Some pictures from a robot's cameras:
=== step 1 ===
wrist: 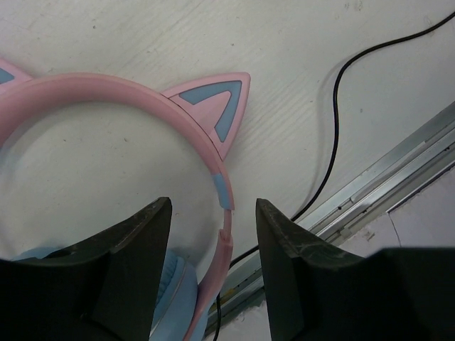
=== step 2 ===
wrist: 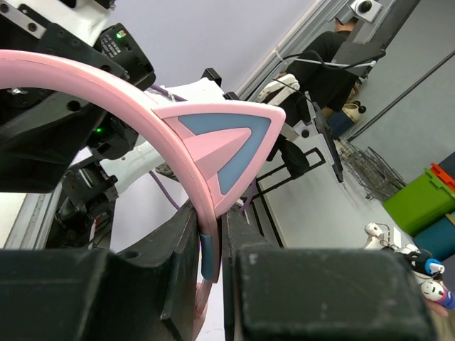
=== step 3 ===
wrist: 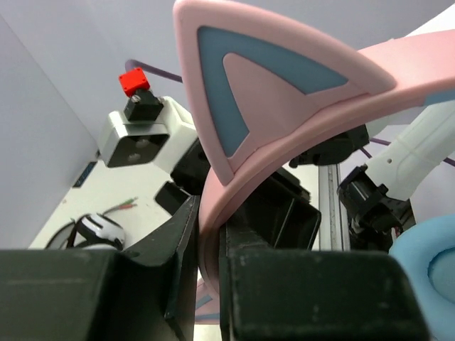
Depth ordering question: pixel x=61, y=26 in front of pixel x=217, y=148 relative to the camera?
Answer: no
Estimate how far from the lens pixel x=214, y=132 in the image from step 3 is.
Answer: 80 millimeters or so.
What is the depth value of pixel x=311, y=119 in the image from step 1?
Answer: It's 198 millimeters away.
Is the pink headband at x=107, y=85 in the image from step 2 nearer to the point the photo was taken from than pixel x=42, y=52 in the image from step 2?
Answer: yes
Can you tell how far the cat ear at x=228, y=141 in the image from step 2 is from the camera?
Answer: Maybe 107 millimeters.
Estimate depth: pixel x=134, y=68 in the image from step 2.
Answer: It's about 278 millimeters away.
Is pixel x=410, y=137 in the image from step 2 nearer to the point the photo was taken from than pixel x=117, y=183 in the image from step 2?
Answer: no
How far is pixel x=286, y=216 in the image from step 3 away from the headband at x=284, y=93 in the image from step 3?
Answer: I'd say 126 millimeters.
